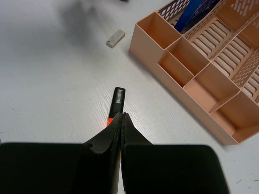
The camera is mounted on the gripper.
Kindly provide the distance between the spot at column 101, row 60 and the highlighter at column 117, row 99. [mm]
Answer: 112 mm.
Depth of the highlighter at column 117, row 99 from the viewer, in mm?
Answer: 338 mm.
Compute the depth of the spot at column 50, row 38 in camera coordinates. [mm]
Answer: 376 mm.
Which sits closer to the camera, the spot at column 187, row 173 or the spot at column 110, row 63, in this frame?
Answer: The spot at column 187, row 173.
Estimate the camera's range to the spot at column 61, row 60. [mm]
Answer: 362 mm.
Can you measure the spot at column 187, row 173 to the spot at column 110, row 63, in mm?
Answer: 370 mm.
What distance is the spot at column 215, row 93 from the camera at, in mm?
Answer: 362 mm.
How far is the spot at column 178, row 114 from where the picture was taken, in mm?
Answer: 364 mm.
